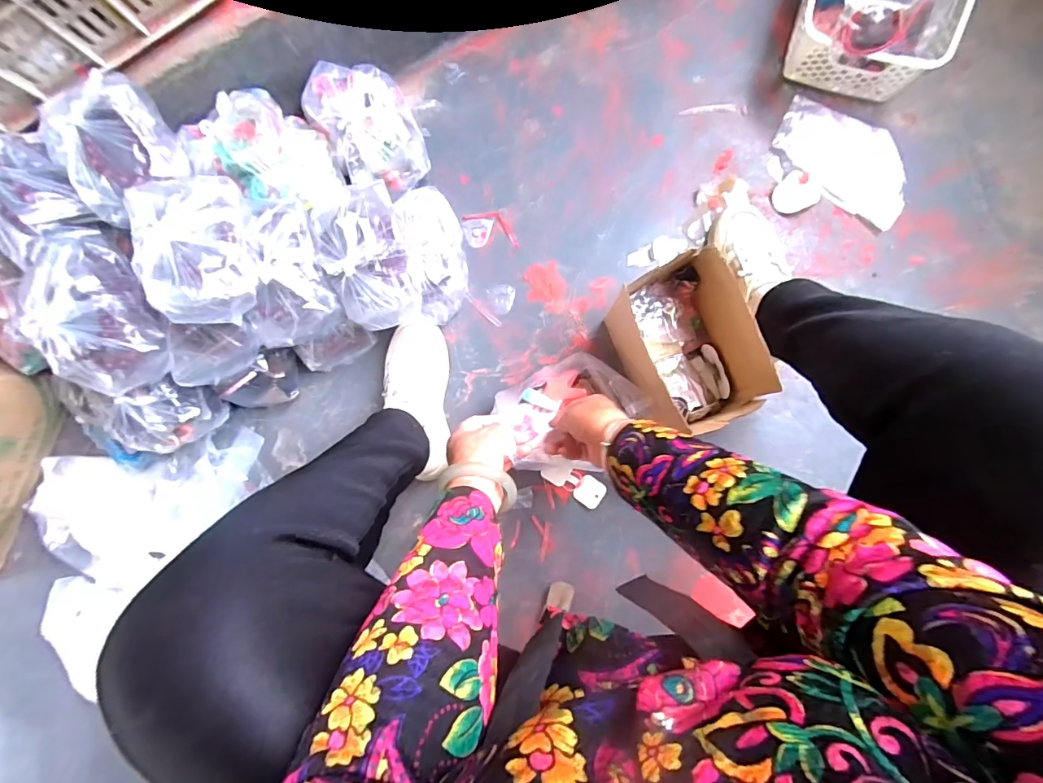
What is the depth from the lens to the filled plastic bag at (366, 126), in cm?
68.1
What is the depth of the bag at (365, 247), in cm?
59.3
